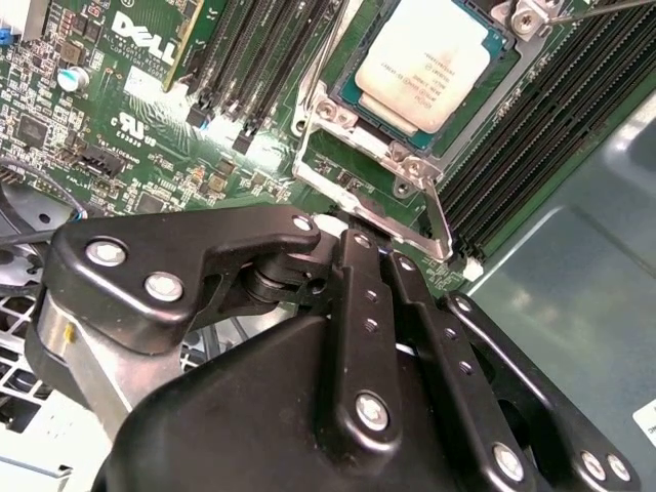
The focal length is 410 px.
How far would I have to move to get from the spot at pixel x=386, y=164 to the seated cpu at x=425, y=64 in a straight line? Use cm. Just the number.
4.4
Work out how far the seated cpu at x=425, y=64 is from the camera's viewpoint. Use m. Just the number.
0.159
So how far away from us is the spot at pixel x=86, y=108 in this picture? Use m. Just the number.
0.176
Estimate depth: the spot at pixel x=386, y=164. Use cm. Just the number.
18.4
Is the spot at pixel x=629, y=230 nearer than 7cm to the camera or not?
No
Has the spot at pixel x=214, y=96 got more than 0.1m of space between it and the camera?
Yes
